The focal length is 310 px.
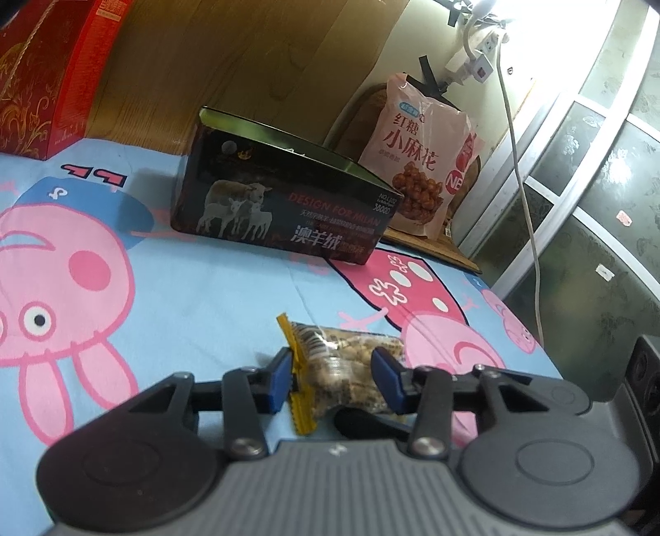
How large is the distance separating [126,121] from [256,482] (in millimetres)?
451

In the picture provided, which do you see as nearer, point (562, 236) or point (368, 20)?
point (368, 20)

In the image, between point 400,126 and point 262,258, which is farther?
point 400,126

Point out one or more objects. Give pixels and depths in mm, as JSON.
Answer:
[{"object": "snack packet", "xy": [342, 367], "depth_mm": 140}]

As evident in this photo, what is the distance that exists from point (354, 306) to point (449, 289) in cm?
21.1

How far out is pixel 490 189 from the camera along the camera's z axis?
26.06 inches

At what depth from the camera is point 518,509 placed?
36 mm

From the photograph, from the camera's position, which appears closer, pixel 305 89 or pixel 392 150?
pixel 305 89

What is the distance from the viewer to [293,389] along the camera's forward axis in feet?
0.469

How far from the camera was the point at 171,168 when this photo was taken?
298mm

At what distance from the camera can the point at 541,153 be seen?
1.871 feet

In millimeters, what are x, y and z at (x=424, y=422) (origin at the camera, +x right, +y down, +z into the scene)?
(22, 35, 70)

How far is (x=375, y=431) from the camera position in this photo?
132 mm

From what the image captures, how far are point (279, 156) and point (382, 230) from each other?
5.45 inches

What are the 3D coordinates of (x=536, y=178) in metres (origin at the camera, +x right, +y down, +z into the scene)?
(0.472, -0.252, 0.591)

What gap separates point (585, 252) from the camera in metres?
0.465

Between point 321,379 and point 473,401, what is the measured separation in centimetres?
6.8

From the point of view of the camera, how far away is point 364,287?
293 mm
